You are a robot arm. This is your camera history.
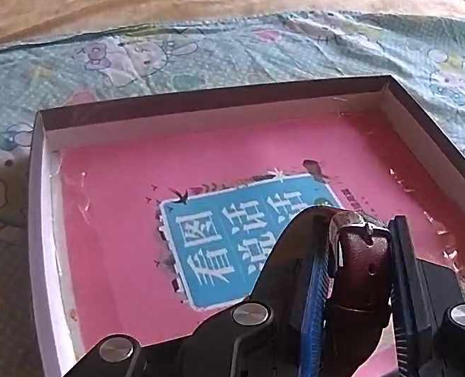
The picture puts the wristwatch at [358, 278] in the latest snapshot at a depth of 0.099 m.
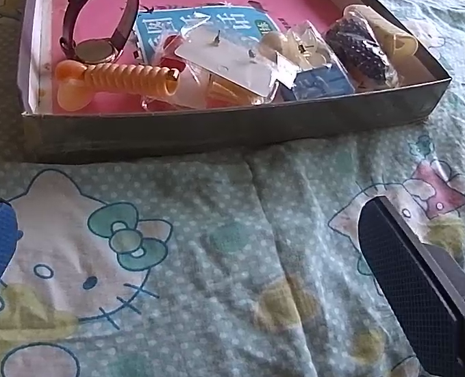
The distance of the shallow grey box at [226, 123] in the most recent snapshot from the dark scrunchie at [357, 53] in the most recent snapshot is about 0.131 m.
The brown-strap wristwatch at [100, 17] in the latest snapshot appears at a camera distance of 0.306 m.
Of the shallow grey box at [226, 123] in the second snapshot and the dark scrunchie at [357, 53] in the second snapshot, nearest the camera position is the shallow grey box.
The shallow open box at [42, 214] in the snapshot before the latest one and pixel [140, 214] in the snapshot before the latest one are 0.066 m apart.
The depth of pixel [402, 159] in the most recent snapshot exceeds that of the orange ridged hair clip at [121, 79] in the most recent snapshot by 0.060 m.
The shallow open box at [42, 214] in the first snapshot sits 0.255 m from the camera.
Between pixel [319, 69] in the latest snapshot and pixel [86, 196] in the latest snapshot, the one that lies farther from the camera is pixel [319, 69] in the latest snapshot.
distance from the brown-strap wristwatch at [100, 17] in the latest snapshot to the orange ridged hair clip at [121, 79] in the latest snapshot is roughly 0.112 m
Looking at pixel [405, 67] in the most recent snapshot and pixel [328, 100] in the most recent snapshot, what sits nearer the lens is pixel [328, 100] in the most recent snapshot.
